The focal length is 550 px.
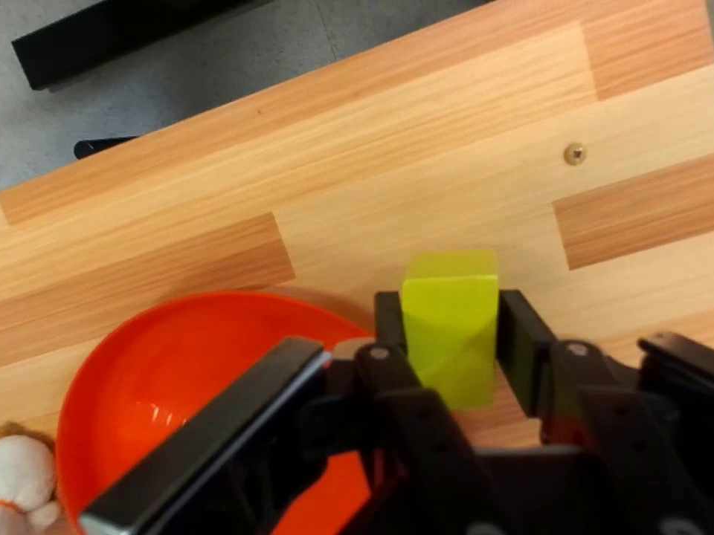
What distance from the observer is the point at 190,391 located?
0.26 meters

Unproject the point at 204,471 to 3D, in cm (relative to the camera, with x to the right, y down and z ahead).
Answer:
(-2.4, 3.2, 8.6)

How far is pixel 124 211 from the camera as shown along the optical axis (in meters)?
0.24

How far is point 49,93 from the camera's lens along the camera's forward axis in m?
0.82

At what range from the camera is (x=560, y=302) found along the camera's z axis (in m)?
0.23

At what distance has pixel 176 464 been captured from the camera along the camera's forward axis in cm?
8.7

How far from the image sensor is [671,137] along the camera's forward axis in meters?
0.20

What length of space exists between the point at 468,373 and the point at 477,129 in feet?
0.33

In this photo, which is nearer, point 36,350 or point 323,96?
point 323,96

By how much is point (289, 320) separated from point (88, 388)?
10.0cm

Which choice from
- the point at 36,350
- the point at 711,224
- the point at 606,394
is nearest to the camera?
the point at 606,394

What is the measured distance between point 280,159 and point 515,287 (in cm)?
11.1

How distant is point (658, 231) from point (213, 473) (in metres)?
0.20

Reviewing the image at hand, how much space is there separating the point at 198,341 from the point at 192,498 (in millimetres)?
172

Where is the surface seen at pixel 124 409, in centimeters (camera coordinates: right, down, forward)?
(-11.1, 6.8, 26.1)

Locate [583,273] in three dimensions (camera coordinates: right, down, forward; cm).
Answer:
(9.3, 0.3, 22.3)

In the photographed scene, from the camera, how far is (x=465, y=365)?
0.16 m

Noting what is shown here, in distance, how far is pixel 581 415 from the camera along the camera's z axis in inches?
3.78

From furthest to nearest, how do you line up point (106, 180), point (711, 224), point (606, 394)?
point (106, 180)
point (711, 224)
point (606, 394)

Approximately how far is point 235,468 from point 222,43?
2.568ft

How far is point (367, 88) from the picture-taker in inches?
8.45

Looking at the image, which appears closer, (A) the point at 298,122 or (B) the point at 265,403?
(B) the point at 265,403
